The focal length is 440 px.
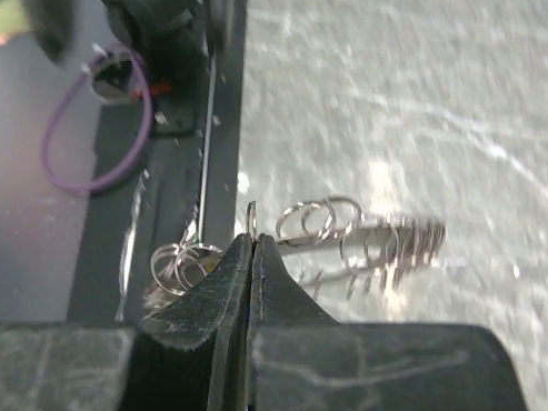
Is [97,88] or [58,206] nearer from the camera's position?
[58,206]

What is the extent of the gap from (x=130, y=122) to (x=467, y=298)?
39.0 cm

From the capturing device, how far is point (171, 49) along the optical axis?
49.8 centimetres

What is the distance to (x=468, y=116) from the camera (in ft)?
1.490

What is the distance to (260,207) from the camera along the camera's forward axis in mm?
438

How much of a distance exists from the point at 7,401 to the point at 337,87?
0.487 metres

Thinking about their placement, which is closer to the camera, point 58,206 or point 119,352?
point 119,352

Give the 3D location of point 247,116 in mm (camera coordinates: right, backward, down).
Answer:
(-30, -484, -100)

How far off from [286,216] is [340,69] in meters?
0.191

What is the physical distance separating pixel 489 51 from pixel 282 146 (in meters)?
0.259

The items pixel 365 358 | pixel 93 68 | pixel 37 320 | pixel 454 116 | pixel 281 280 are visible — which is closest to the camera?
pixel 365 358

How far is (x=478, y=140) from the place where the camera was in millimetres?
441

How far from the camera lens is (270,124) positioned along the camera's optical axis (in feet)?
1.562

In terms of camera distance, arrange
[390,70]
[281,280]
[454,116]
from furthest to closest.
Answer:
[390,70], [454,116], [281,280]

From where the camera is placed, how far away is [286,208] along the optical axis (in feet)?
1.426

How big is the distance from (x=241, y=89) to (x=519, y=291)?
0.348 m

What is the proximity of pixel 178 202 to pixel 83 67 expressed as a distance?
0.766 feet

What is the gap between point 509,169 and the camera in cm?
42.5

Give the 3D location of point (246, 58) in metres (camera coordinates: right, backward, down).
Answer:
(-0.034, -0.519, -0.177)

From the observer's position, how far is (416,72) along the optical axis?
0.483 meters

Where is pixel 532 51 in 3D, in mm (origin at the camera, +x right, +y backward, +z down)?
(288, -478, -171)

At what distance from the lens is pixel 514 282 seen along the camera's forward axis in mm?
383

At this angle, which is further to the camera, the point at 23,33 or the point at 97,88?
the point at 23,33
